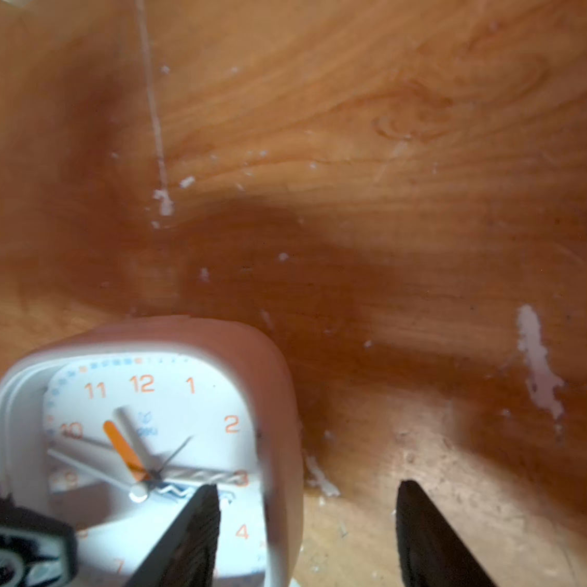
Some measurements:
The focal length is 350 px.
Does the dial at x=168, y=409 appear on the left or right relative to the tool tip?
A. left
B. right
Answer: A
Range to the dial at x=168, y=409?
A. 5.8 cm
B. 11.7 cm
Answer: B
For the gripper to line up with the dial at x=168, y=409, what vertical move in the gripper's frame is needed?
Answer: up 0.7 cm
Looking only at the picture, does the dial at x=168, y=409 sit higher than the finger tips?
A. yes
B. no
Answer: A
